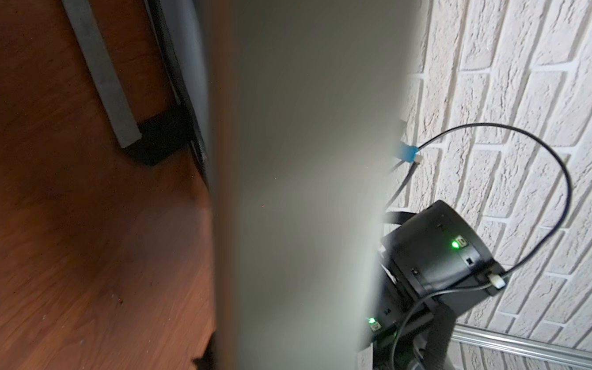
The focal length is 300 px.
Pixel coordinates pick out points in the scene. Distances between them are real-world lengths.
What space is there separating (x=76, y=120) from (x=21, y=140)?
3.6 centimetres

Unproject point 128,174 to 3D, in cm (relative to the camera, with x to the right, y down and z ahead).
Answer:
(-13.6, -0.8, 22.3)

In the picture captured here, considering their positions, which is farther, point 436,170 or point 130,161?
point 436,170

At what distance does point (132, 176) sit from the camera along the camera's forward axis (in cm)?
22.9

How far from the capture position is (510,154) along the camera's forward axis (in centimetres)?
60.4

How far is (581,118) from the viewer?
1.809 feet

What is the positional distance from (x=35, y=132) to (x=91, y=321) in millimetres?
131

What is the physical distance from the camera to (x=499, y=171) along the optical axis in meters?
0.629

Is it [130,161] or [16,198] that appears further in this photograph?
[130,161]

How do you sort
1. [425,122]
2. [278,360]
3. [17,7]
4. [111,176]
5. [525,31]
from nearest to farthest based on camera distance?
[278,360] → [17,7] → [111,176] → [525,31] → [425,122]

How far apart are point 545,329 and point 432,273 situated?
0.840m

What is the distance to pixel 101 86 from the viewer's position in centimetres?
18.9

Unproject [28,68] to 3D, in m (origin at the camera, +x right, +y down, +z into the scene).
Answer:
(-0.152, -0.062, 0.145)

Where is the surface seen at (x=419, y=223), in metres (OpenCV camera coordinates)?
(0.114, 0.033, 0.306)

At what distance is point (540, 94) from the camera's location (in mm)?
535

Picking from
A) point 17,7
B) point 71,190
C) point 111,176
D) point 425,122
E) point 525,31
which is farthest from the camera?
point 425,122

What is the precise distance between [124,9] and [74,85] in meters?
0.074

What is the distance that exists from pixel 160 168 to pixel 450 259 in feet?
0.917

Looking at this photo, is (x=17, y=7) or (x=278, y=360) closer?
(x=278, y=360)

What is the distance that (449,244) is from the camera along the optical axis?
302 mm

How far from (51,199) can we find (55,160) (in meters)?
0.023

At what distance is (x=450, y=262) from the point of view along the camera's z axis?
0.991ft

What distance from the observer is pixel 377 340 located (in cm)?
30.0
